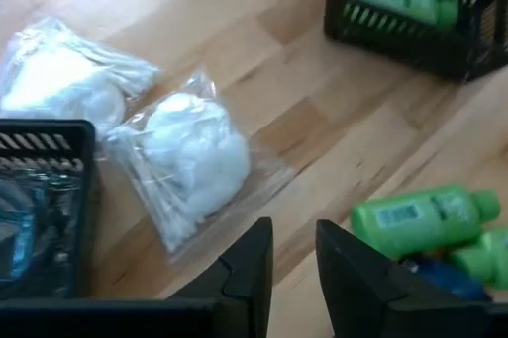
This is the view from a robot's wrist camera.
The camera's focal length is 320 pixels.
### To move the view from the white packet near (205, 177) over to the green bottle near (427, 220), should the camera pan left or right?
right

### Tap the green bottle near (427, 220) on its side nearest the white packet near (205, 177). Does it scoot left or right as the camera sees it?
right

